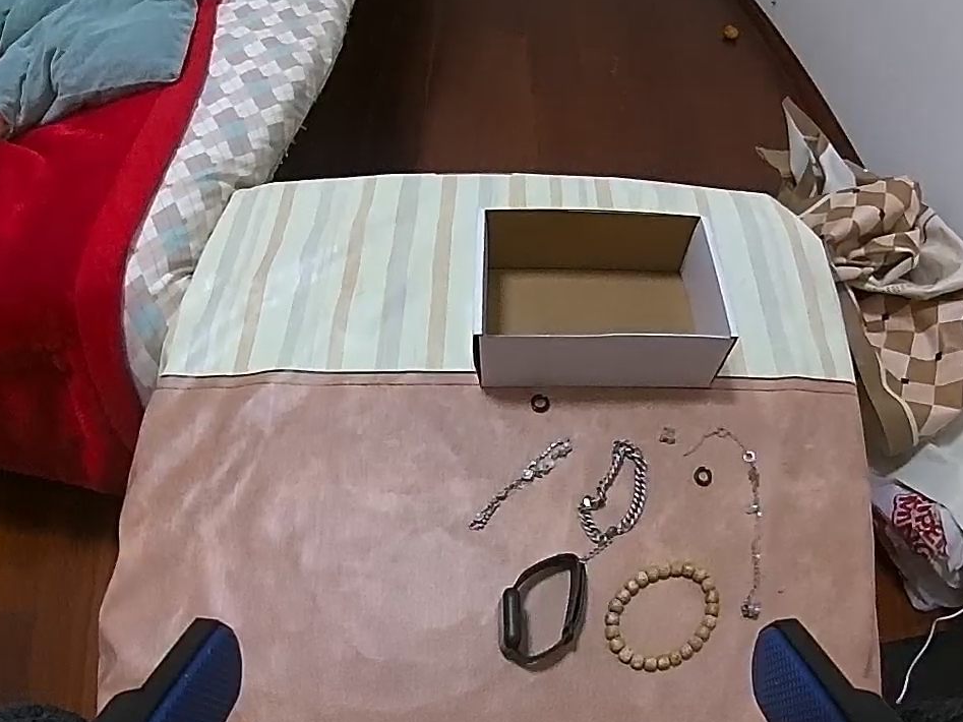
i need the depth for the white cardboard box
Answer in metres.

0.497 m

